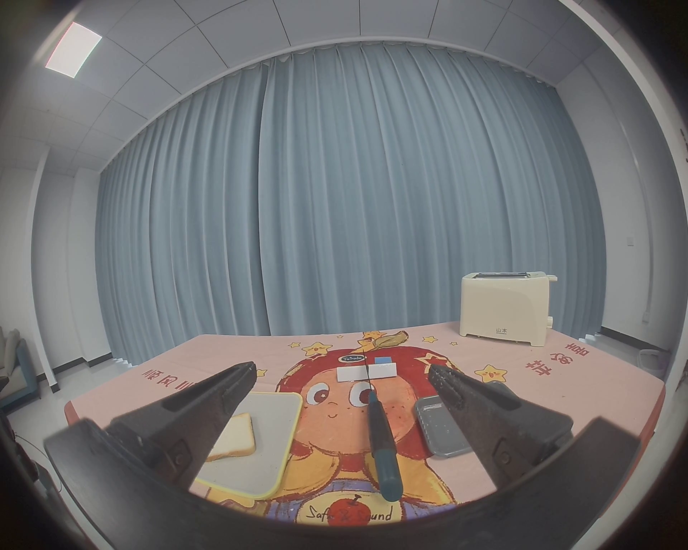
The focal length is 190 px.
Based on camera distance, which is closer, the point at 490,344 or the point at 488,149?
the point at 490,344

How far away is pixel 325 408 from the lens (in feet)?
0.845

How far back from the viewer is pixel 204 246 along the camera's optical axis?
3.582ft

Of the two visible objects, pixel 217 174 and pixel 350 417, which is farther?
pixel 217 174

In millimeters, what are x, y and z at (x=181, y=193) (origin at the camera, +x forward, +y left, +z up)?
(1104, 1279, 646)

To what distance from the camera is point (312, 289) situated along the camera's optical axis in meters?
1.092

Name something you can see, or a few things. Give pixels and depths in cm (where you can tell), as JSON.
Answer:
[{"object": "knife", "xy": [380, 437], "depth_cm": 14.3}, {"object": "bread", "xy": [232, 437]}]

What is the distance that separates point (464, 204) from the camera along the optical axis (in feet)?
3.165

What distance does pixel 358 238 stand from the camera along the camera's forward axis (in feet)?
3.422

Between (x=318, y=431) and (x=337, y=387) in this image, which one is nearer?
(x=318, y=431)

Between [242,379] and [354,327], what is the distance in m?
1.043

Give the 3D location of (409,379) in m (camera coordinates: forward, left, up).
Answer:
(0.307, -0.122, -0.194)

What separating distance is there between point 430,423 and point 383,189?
1074 mm

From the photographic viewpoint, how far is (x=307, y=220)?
107.6 cm

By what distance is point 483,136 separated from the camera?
35.24 inches

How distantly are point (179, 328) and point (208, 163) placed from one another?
132.7cm

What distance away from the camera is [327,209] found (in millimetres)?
1021

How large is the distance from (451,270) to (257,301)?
119.9 centimetres
